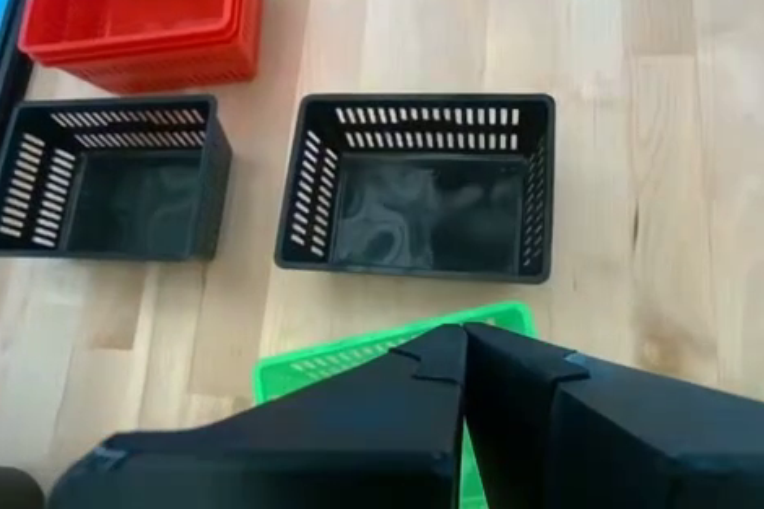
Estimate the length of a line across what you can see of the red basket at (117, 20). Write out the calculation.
Real span ≈ 16.2 cm
Edges: (23, 29), (259, 29)
Apparent span = 259 − 23 = 236 px
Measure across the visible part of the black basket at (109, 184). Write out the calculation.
Real span ≈ 11.3 cm
Edges: (105, 100), (105, 257)
Apparent span = 257 − 100 = 157 px
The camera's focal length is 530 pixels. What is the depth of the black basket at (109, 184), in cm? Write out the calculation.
Distance = focal length × real span ÷ apparent span = 530 × 11.3 ÷ 157 = 38.1 cm
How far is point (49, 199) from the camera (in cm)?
39.5
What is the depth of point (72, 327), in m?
0.36
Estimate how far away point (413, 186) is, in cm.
35.6
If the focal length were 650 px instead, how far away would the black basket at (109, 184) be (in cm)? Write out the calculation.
Distance = focal length × real span ÷ apparent span = 650 × 11.3 ÷ 157 = 46.8 cm
